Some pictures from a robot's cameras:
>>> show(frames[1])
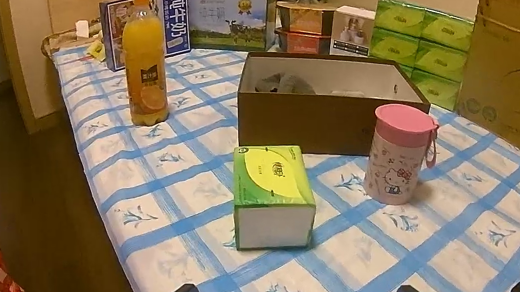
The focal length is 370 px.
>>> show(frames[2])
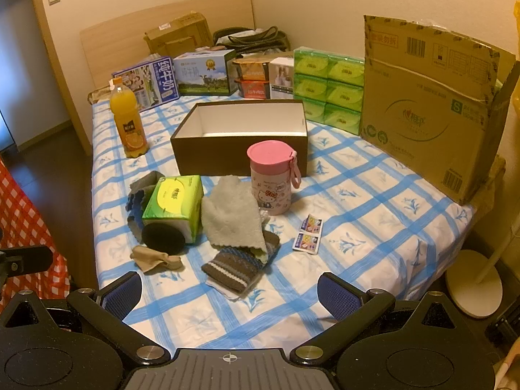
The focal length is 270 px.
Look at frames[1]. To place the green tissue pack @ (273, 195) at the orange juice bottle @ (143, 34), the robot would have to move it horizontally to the left in the image.
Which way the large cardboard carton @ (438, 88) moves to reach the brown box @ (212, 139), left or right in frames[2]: left.
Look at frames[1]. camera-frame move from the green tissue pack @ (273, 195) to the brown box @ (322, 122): 7.2 cm to the right, 12.9 cm up and 18.4 cm forward
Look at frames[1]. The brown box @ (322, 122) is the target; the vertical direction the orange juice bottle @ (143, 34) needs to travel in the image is down.
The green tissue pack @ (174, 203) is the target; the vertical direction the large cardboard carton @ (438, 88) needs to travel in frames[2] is down.
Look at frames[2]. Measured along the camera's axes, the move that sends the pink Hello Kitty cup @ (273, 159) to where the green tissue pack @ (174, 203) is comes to 19.2 cm to the left, 8.5 cm down and 1.8 cm forward.
